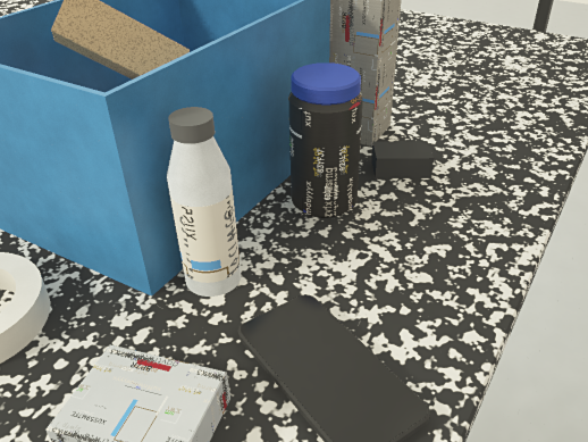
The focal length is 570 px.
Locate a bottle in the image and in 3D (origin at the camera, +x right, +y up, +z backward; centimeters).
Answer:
[202,203], at (-6.5, 1.2, -41.2)

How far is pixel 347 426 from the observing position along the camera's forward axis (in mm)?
352

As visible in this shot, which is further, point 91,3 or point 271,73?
point 271,73

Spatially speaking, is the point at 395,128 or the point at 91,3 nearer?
the point at 91,3

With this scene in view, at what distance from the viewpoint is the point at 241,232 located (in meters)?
0.53

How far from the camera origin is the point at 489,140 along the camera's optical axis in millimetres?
670

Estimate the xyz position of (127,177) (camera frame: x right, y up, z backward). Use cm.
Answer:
(-11.5, 3.0, -40.4)

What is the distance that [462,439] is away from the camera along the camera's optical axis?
13.91 inches

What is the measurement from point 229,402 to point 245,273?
13.1 cm

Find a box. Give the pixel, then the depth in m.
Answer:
(142, 416), 0.339 m

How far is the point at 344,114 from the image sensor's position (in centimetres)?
48.4

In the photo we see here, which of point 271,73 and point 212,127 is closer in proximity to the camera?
point 212,127

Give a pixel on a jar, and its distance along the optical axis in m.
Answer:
(325, 139), 0.494 m

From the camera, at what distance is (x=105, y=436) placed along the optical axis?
0.33 m

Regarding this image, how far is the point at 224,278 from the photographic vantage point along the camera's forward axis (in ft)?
1.50

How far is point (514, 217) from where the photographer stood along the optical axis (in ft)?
1.78

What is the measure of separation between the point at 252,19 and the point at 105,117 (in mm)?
310

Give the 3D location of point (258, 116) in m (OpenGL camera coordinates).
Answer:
(-0.032, 0.095, -0.527)

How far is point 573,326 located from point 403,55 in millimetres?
1101

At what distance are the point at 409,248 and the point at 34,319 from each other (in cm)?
30.9

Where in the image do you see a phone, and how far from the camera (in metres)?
(334, 381), 0.381 metres
